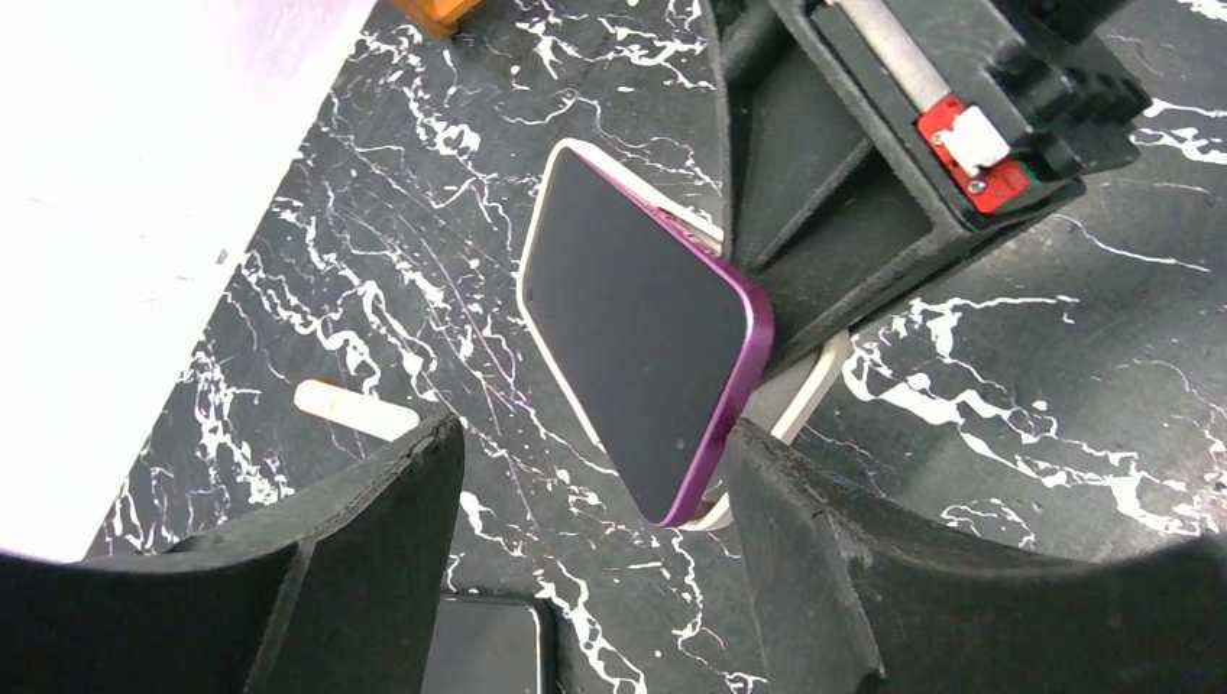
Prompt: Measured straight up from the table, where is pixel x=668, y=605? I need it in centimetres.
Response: ~0.0 centimeters

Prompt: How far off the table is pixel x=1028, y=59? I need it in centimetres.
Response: ~19.4 centimeters

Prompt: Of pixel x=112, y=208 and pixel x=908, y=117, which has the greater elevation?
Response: Pixel x=908, y=117

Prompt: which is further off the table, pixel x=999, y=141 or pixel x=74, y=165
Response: Pixel x=999, y=141

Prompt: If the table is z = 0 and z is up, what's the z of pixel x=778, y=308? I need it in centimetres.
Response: ~14.8 centimeters

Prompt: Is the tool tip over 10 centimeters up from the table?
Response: Yes

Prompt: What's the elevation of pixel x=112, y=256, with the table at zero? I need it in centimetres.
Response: ~7.7 centimeters

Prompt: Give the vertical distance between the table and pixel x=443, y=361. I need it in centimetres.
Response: ~0.0 centimeters

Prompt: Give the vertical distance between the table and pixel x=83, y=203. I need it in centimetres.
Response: ~10.9 centimeters

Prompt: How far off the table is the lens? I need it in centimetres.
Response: ~29.2 centimeters

